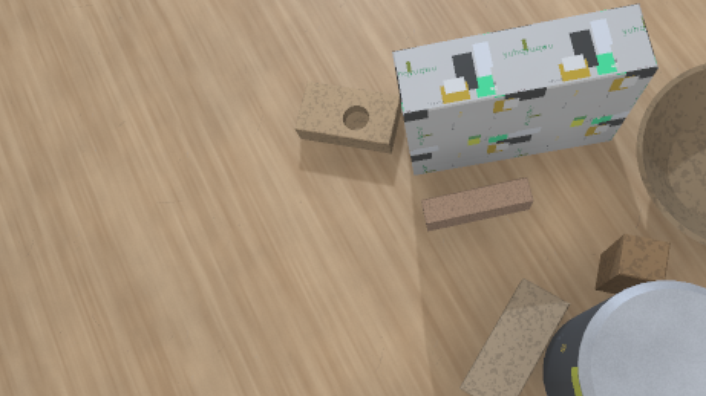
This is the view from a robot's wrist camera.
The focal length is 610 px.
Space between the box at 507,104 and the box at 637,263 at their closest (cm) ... 6.9
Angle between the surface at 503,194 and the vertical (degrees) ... 90
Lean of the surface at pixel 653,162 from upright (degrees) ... 39
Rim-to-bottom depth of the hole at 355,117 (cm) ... 0.9
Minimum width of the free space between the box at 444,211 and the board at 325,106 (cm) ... 4.2
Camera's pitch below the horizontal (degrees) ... 71
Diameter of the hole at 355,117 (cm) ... 1.7
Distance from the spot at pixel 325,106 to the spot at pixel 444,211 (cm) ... 10.4
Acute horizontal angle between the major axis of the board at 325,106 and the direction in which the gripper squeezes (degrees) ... 12
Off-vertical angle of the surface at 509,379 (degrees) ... 90
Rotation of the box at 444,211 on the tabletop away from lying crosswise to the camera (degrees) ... 10
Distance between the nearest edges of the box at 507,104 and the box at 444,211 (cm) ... 2.0
